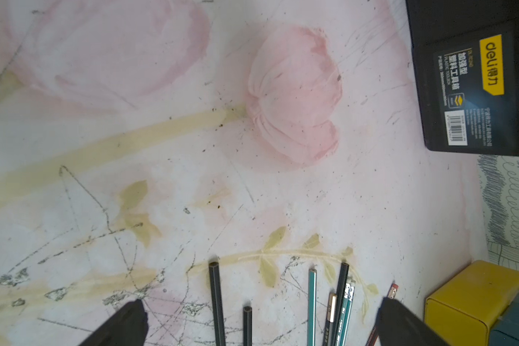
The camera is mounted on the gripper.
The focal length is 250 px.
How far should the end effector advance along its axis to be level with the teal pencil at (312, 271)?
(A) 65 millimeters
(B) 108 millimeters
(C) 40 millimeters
(B)
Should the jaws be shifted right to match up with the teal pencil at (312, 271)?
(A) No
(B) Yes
(B)
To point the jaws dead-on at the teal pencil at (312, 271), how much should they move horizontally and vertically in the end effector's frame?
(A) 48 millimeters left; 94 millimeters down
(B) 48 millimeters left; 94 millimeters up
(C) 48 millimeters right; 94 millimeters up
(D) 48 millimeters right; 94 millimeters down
(D)
